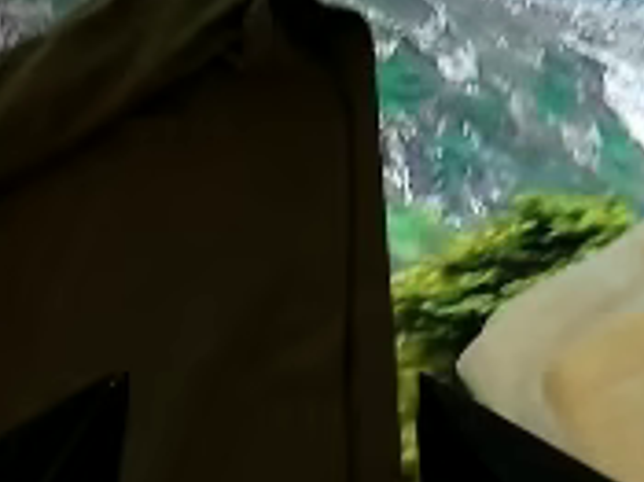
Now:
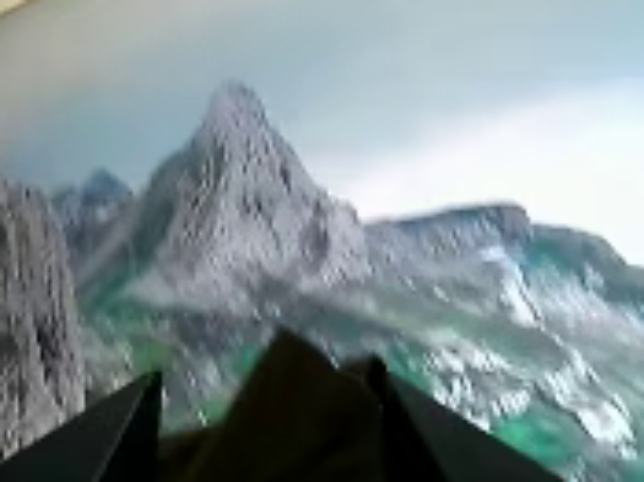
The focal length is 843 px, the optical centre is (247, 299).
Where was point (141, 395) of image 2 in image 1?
on the gripper
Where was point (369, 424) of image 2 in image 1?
moved
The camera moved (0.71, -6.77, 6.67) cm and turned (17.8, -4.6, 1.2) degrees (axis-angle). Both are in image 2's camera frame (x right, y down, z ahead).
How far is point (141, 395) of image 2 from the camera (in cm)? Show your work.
In image 1: it moves with the camera, so can't triangulate
Depth by eye ≈ 15.1 cm
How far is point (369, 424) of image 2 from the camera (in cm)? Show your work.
In image 1: it moved, so can't triangulate
Depth by eye ≈ 16.2 cm
